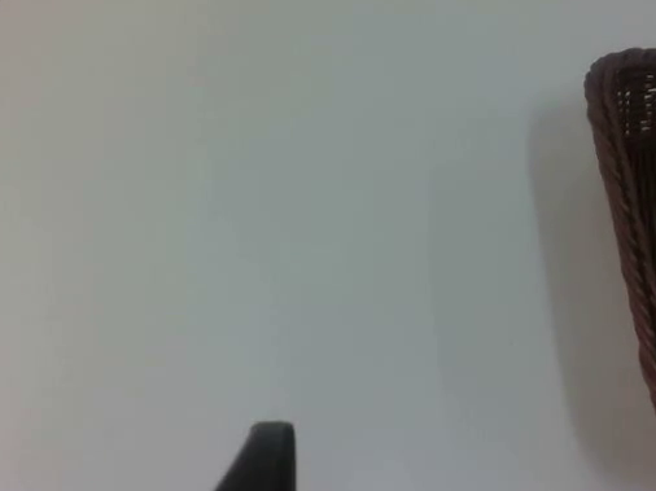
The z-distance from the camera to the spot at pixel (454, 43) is 65 centimetres.
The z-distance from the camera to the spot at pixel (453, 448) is 43 centimetres.
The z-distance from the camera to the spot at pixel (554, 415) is 44 centimetres.
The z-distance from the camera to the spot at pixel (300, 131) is 58 centimetres.
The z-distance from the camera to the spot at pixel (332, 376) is 46 centimetres.
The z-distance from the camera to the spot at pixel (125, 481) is 42 centimetres.
